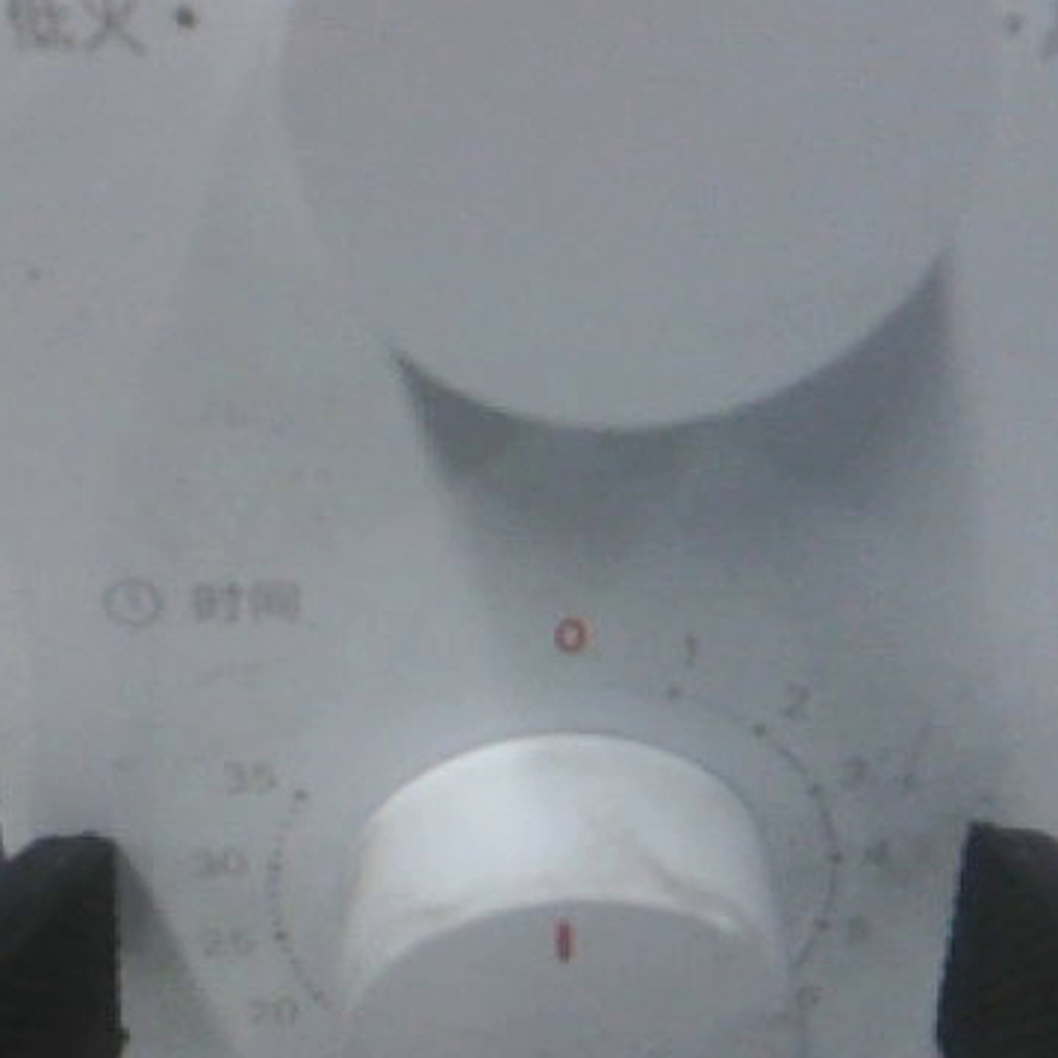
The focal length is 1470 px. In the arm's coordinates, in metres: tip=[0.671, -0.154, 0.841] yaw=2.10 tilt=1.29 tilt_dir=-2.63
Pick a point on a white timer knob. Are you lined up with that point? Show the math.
White timer knob: at (573, 923)
Where the gripper would land, going straight down: (533, 936)
Offset right in the picture ~ 0.002 m
Offset up in the picture ~ -0.008 m
Picture right, in the arm's axes = (cos(yaw), sin(yaw)) = (cos(2.10), sin(2.10)) = (-0.505, 0.863)
Picture up, in the arm's axes = (-sin(yaw), cos(yaw)) = (-0.863, -0.505)
Move = offset right * picture right + offset up * picture up = 0.002 * (-0.505, 0.863) + (-0.008) * (-0.863, -0.505) = (0.006, 0.006) m
Target = tip + move = (0.671, -0.154) + (0.006, 0.006) = (0.677, -0.148) m
Distance to move = sqrt(0.006**2 + 0.006**2) = 0.008 m
Lined up (within 0.02 m)? 0.008 < 0.02, so yes
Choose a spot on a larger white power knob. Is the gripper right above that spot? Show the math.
Larger white power knob: at (638, 142)
Where the gripper would land, going straight down: (533, 936)
Offset right in the picture ~ 0.001 m
Offset up in the picture ~ -0.005 m, ignoring height (the point only appears above the landing spot because of the viewpoint)
Picture right, in the arm's axes = (cos(yaw), sin(yaw)) = (cos(2.10), sin(2.10)) = (-0.505, 0.863)
Picture up, in the arm's axes = (-sin(yaw), cos(yaw)) = (-0.863, -0.505)
Move = offset right * picture right + offset up * picture up = 0.001 * (-0.505, 0.863) + (-0.005) * (-0.863, -0.505) = (0.004, 0.003) m
Target = tip + move = (0.671, -0.154) + (0.004, 0.003) = (0.675, -0.151) m
Distance to move = sqrt(0.004**2 + 0.003**2) = 0.005 m
Lined up (within 0.02 m)? 0.005 < 0.02, so yes
